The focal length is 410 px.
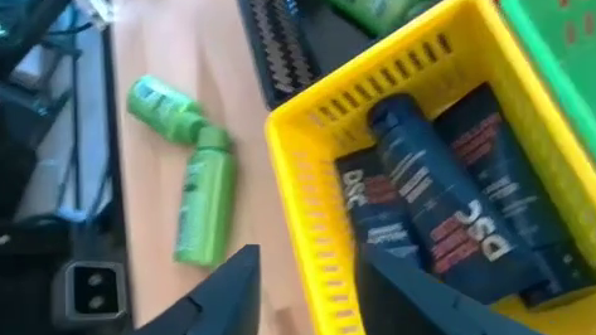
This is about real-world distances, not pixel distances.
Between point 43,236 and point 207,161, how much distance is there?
1.030 feet

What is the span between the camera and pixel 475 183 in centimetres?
17.9

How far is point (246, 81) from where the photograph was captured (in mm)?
316

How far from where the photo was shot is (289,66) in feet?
0.834

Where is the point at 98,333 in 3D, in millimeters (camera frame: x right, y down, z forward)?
(-161, 134, 313)

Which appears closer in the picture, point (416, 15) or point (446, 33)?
point (446, 33)

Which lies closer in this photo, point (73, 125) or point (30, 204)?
point (30, 204)

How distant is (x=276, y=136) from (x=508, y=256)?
0.117 m

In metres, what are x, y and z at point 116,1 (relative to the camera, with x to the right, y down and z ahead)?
(-0.213, -0.194, 0.473)

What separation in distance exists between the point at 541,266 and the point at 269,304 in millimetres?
157

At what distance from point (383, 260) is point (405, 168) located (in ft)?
0.347

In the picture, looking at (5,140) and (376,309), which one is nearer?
(376,309)

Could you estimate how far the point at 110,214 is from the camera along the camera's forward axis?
373 mm

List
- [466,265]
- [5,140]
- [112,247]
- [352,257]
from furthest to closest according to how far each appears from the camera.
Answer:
[5,140]
[112,247]
[352,257]
[466,265]

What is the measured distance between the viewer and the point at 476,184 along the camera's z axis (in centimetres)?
18.5

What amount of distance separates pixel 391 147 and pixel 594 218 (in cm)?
8.5

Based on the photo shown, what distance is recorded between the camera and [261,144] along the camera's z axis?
29.1cm

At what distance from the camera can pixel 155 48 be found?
400 millimetres

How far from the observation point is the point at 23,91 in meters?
2.412

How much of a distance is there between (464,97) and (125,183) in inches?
11.77

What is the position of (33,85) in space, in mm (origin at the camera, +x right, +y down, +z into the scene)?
(-1684, -526, 2511)

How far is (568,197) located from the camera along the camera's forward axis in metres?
0.149

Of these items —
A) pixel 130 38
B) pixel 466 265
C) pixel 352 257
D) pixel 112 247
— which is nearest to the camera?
pixel 466 265
